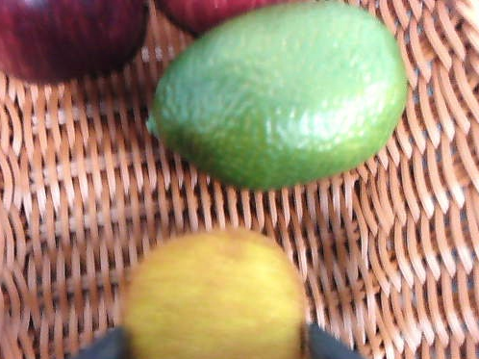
To reach the dark red fruit located at <47, 33>, how far do I go left or right, up or down, forward or back (cm)? -> left: 5.2 centimeters, then up: 8.1 centimeters, then forward: 4.1 centimeters
To reach the green fruit located at <282, 91>, how far do I go left or right, up or down, forward or back (cm)? -> right: 1.8 centimeters, then up: 6.4 centimeters, then forward: 2.8 centimeters
Please say distance from gripper finger tip until the yellow-brown fruit located at <214, 337>. [cm] -> 0.7 centimeters
